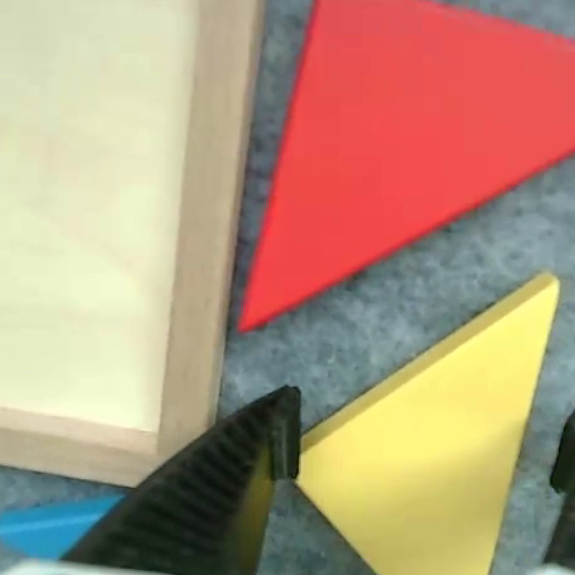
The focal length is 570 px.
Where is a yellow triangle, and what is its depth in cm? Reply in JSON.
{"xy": [410, 469], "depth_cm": 12.0}
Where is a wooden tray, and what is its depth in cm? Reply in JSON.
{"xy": [85, 119], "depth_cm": 11.0}
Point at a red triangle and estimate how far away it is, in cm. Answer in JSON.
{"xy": [429, 106], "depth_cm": 10.1}
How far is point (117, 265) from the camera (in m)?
0.117
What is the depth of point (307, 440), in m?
0.124
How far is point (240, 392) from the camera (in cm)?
12.8
